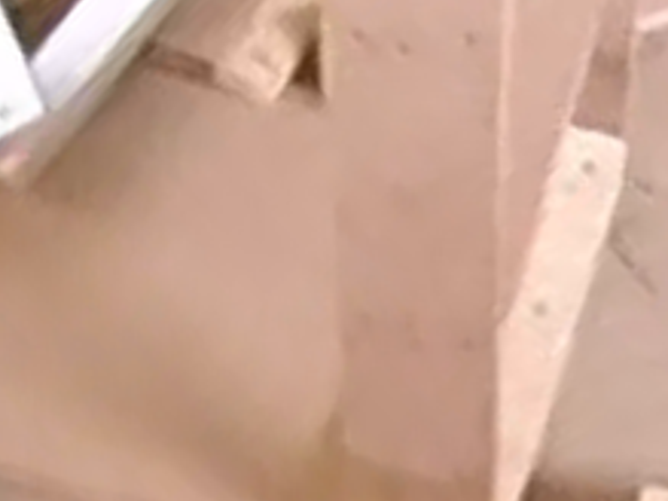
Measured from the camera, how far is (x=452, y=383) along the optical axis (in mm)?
705

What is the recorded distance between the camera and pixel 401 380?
0.706m

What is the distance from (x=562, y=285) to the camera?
856 millimetres

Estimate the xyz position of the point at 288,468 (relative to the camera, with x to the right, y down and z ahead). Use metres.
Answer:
(-0.016, 0.077, 0.838)

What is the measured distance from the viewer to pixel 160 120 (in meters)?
0.927

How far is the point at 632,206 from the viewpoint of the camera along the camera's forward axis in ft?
3.003

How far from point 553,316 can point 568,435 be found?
43 mm

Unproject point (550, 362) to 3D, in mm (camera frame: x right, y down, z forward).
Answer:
(78, 40, 854)

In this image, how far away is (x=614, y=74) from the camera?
870 millimetres

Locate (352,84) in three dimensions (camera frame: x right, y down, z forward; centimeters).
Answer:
(0.5, -4.4, 62.8)

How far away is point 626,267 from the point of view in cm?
89.9

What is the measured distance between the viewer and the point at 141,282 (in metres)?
0.889

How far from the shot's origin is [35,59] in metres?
0.912
